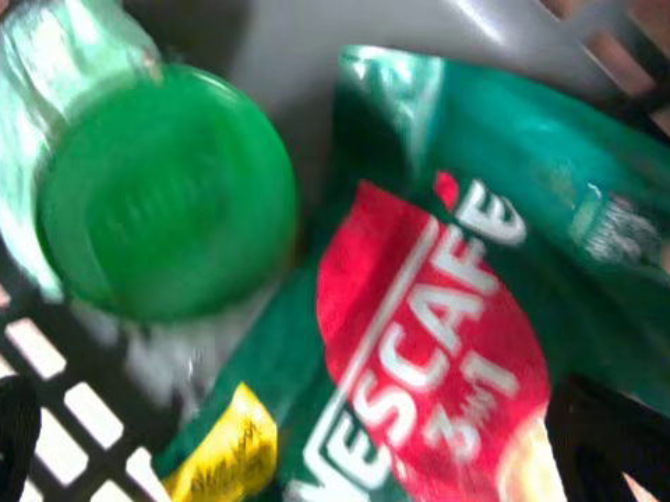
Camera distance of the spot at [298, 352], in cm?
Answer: 18.2 centimetres
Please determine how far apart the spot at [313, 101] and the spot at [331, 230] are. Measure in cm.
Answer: 5.3 centimetres
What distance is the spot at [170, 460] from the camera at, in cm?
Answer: 18.5 centimetres
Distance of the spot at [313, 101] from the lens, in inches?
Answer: 7.2 inches
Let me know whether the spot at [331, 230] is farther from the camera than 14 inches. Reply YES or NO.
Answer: NO
